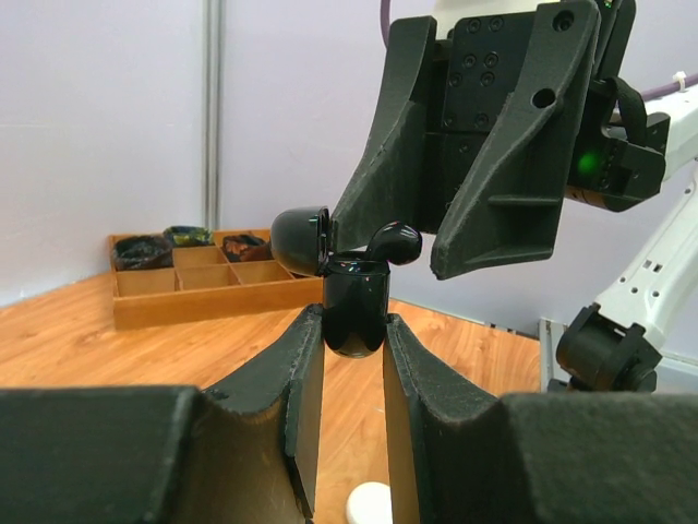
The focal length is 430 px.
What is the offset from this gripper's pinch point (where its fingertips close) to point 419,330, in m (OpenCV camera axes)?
(0.102, 0.084, 0.532)

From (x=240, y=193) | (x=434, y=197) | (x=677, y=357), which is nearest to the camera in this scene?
(x=434, y=197)

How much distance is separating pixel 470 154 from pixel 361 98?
63.4cm

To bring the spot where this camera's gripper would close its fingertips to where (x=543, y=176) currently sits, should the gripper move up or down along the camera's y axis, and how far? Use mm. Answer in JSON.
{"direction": "up", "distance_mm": 55}

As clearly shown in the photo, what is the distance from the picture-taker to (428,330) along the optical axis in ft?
2.25

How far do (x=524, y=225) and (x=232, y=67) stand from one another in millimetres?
841

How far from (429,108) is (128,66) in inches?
27.11

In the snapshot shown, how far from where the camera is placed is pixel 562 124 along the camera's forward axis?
16.5 centimetres

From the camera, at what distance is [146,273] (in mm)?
636

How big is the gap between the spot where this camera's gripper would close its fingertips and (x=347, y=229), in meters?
0.03

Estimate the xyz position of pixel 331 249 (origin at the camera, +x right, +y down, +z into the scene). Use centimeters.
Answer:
(-0.8, -0.5, 13.7)

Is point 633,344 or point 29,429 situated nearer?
point 29,429

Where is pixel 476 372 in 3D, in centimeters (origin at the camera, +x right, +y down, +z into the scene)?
(16.6, 14.8, 58.8)

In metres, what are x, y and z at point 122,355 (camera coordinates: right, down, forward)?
(-0.287, 0.110, 0.521)

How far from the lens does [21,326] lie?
54.6 cm

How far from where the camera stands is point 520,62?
7.13 inches

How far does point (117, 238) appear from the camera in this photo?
748 mm

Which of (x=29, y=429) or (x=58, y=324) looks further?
(x=58, y=324)

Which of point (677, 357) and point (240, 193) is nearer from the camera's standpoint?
point (677, 357)

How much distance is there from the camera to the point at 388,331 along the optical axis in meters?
0.12

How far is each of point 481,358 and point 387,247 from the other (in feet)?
1.76

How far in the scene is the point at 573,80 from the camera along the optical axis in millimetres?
161

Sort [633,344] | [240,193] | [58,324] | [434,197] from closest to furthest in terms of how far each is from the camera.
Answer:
[434,197] → [633,344] → [58,324] → [240,193]

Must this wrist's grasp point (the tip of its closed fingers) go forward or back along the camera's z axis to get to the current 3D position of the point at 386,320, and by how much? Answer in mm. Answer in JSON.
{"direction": "back", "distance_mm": 19}

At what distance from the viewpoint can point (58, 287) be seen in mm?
683

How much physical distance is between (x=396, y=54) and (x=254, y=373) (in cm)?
16.8

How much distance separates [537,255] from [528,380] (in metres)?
0.47
